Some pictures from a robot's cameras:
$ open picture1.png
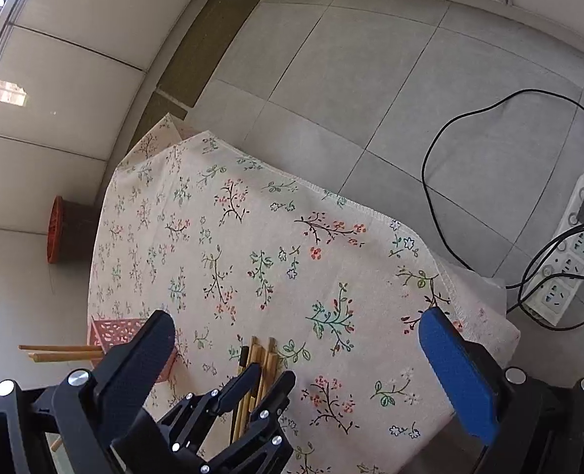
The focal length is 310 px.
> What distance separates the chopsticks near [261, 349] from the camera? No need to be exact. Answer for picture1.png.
About 27 cm.
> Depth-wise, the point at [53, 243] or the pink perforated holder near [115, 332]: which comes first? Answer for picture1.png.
The pink perforated holder near [115, 332].
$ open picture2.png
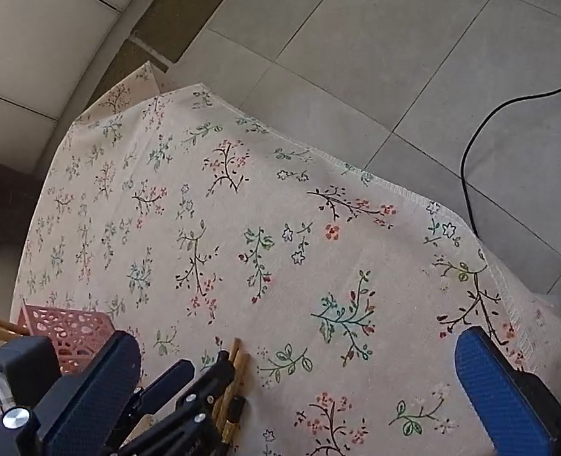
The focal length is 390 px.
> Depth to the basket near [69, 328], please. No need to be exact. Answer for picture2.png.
About 33 cm.
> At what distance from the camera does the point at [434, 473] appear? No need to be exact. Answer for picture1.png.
About 37 cm.
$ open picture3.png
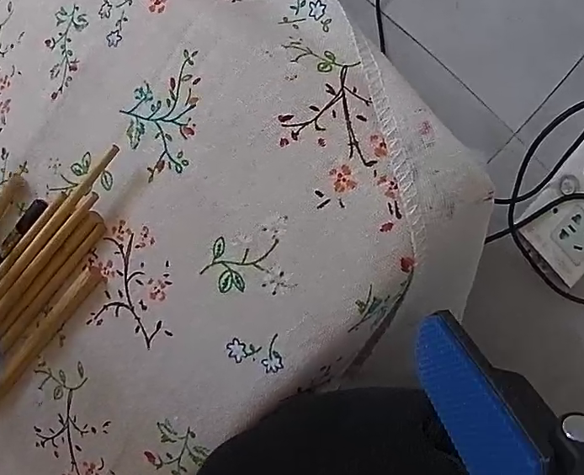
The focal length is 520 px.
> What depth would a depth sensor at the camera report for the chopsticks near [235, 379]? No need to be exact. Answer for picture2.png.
About 27 cm.
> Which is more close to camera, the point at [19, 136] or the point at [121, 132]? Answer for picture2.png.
The point at [121, 132].
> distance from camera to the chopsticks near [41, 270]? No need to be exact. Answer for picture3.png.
About 23 cm.
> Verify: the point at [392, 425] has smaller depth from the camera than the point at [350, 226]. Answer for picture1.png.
Yes.
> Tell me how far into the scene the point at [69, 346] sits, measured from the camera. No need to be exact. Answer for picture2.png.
About 31 cm.
